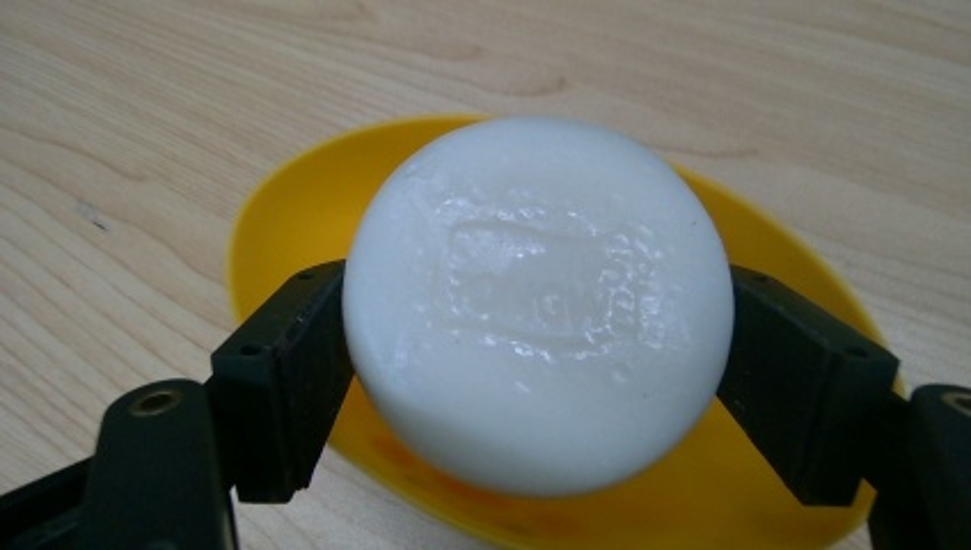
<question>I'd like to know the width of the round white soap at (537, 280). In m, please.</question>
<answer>0.06</answer>
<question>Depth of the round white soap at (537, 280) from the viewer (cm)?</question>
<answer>7</answer>
